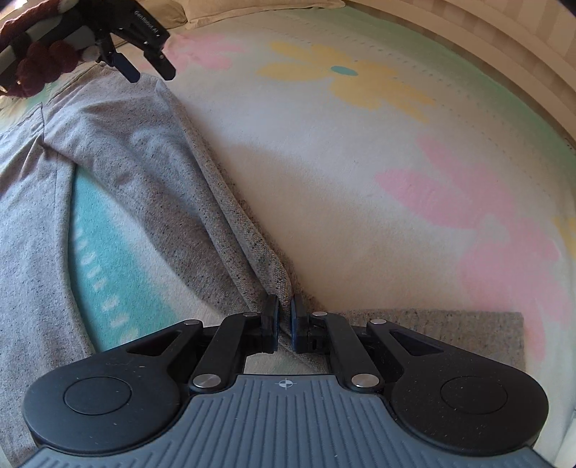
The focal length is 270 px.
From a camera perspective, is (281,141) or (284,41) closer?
(281,141)

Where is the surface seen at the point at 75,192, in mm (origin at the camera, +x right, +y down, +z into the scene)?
(-223, -57, 214)

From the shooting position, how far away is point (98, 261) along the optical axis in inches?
7.29

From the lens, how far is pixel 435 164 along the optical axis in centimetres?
28.3

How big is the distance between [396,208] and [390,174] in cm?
4.5

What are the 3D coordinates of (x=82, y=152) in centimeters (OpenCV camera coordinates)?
(-21.9, -10.1, 21.3)

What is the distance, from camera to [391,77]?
0.40 meters

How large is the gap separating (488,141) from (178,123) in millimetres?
452

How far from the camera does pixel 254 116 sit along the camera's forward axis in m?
0.30

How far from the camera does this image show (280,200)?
232 millimetres

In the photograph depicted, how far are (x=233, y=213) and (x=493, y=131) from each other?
0.48 meters

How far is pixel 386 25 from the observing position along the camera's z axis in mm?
658

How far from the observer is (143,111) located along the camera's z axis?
0.23m

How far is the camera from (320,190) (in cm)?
24.3

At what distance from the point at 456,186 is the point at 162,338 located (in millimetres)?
317

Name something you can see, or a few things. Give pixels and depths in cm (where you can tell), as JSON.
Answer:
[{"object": "pants", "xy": [147, 204], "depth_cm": 18.1}, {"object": "beige wall", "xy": [504, 36]}]

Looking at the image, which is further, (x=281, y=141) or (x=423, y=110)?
(x=423, y=110)

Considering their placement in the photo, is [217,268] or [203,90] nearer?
[217,268]
